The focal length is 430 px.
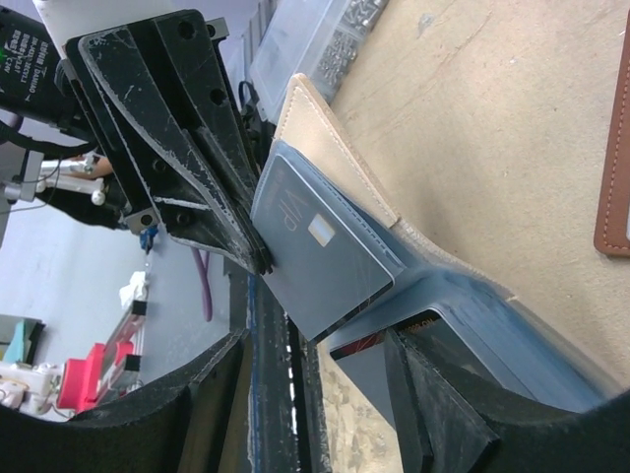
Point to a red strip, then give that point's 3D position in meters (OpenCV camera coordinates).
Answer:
(366, 344), at (0.019, 0.040, 0.157)

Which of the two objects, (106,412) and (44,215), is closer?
(106,412)

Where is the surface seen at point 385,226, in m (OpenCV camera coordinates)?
(0.020, -0.003, 0.123)

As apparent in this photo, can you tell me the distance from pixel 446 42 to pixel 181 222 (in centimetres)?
20.3

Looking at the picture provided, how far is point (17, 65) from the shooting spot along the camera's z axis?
235 millimetres

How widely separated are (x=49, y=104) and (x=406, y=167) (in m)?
0.217

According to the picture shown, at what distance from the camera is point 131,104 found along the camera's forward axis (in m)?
0.186

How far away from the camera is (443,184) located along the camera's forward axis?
251mm

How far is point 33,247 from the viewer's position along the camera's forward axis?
266.8cm

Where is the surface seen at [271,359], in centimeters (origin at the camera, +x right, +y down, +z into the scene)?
(-3.8, 10.7, 37.4)

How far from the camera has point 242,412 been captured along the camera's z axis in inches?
4.65

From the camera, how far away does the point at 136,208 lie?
228mm

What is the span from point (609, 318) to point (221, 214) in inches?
6.19

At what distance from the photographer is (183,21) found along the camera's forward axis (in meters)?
0.195

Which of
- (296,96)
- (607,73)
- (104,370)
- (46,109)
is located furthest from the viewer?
(104,370)

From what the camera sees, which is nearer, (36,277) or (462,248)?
(462,248)

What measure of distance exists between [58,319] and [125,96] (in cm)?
287.7

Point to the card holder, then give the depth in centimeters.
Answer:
(490, 330), 11.4 centimeters

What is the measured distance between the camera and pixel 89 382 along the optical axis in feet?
3.177
